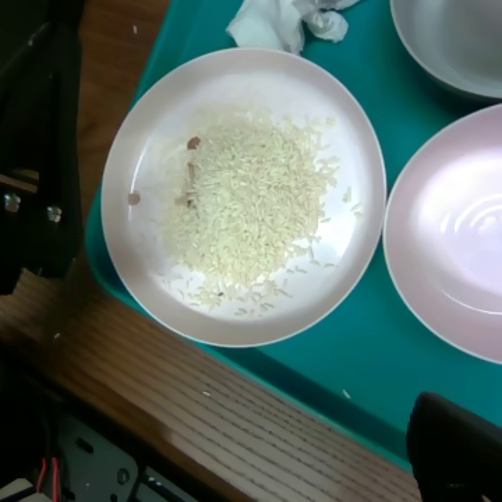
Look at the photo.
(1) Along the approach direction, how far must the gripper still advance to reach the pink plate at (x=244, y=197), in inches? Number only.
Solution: 7.8
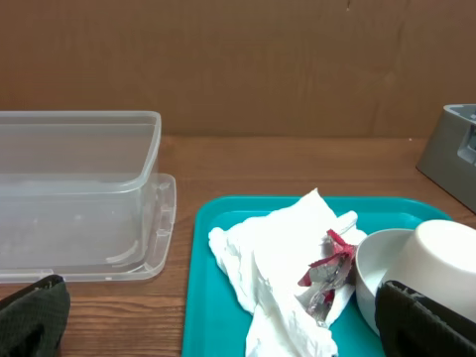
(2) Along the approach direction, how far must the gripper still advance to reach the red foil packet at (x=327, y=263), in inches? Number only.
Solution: 6.6
